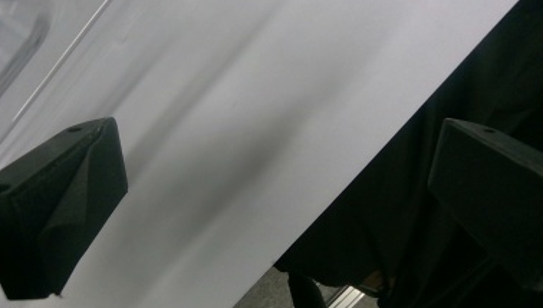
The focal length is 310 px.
What depth does the camera see the bare white sheet at (247, 120) at in m?
Around 0.128 meters.
What depth does the camera see the point at (344, 177) at in m?
Around 0.149 meters.
What depth does the camera see the point at (221, 48) at in m?
Around 0.116 meters.
What depth does the camera see the point at (30, 16) at in m?
Around 0.097 meters.
What depth does the camera see the point at (335, 156) at in m?
Around 0.144 meters.
What depth does the camera see the point at (121, 52) at in m?
Around 0.107 meters.
Seen from the camera, which is farther off, the point at (252, 114) or the point at (101, 49)?
The point at (252, 114).
In three-dimensional space, how far apart are the point at (221, 48) and the bare white sheet at (247, 120) in m?
About 0.030 meters.
